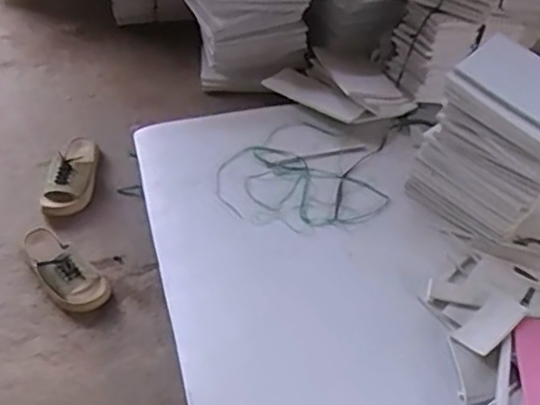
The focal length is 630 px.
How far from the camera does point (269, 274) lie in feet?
4.488

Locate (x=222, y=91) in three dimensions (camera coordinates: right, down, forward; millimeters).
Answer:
(-127, -299, 1707)

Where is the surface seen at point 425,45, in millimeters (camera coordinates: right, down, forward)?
(387, -392, 1552)

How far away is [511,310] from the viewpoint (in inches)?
51.12

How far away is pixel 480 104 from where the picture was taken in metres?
1.251

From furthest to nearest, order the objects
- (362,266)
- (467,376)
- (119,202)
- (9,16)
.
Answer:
(9,16), (119,202), (362,266), (467,376)

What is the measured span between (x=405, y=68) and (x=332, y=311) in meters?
0.686

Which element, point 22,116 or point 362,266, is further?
point 22,116

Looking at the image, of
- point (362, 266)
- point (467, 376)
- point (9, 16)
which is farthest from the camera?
point (9, 16)

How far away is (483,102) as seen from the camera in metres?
1.247

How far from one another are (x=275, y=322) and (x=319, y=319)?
94 millimetres

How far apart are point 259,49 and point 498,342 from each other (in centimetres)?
94.2

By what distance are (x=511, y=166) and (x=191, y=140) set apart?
2.387ft

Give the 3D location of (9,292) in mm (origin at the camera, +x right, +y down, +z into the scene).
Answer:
(-548, 189, 1349)

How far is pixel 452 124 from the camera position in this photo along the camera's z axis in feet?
4.335

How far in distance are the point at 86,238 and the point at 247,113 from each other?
0.483m

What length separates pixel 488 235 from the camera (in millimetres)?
1429

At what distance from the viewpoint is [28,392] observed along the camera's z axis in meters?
1.236

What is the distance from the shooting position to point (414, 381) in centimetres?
123.1

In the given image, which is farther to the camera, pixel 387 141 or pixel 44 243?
pixel 387 141

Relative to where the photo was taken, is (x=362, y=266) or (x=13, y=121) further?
(x=13, y=121)

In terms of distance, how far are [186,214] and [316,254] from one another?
30.5cm

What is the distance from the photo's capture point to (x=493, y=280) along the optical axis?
1347mm
